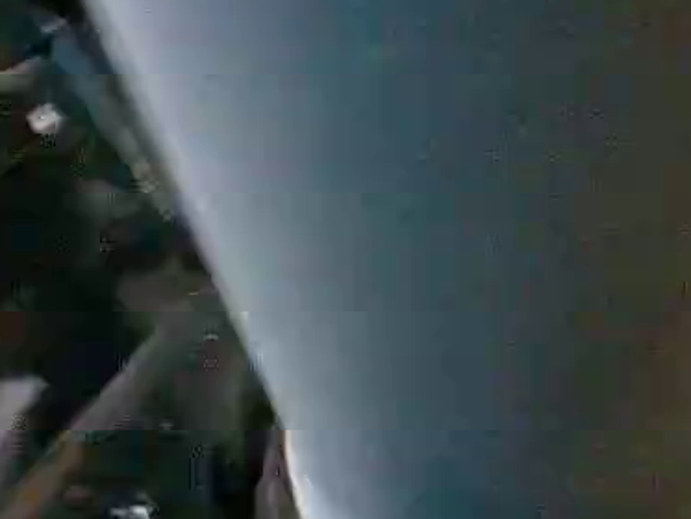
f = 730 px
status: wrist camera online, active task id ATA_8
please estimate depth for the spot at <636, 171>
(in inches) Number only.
1.6

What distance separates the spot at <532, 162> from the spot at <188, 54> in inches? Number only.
0.8

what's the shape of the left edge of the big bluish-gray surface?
it's a nearly straight slanted line running down to the right.

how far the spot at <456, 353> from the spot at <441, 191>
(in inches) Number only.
0.5

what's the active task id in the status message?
it's ATA_8

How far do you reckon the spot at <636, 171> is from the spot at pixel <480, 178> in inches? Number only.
0.4

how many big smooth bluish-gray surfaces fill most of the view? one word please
one

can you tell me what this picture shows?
it's a blurry close-up of a smooth bluish-gray surface filling most of the view, with a dark, cluttered background on the left.

